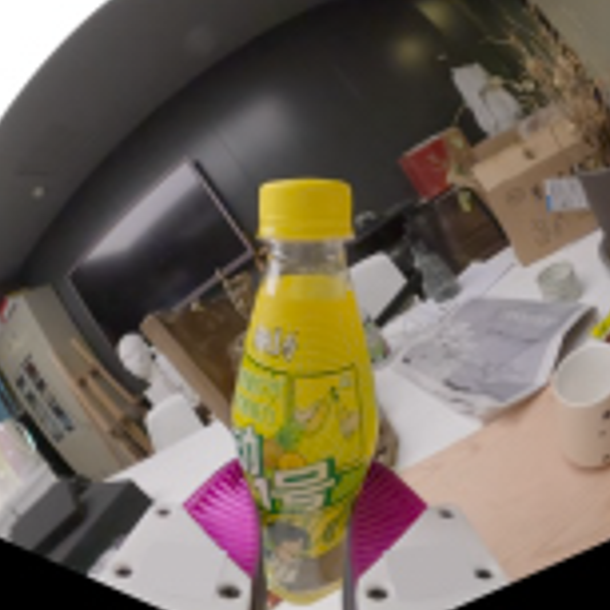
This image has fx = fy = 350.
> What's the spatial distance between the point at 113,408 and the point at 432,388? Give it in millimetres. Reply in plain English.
The point at 432,388 lies at a distance from the point at 113,408 of about 2652 mm.
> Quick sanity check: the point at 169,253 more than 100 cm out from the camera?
yep
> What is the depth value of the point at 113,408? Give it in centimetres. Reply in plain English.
In camera coordinates, the point at 113,408 has a depth of 242.3 cm.
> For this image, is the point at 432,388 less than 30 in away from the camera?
yep
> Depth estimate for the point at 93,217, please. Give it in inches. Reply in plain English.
The point at 93,217 is at a depth of 98.3 in.
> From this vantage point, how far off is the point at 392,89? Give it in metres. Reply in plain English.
From the lens, the point at 392,89 is about 2.179 m away.
